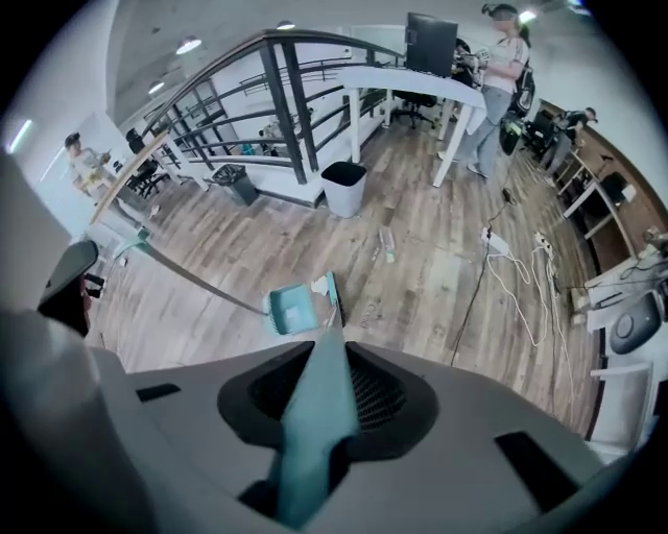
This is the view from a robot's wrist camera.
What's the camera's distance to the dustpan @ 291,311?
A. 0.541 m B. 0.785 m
B.
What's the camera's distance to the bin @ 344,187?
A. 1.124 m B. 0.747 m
B.
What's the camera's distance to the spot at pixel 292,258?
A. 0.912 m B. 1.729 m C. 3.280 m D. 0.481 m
A.
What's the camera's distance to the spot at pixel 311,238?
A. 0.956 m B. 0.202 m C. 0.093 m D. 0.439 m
A.
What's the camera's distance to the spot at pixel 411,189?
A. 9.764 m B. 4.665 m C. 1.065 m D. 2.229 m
C.
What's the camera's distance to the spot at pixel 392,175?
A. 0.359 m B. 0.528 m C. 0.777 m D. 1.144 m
D.
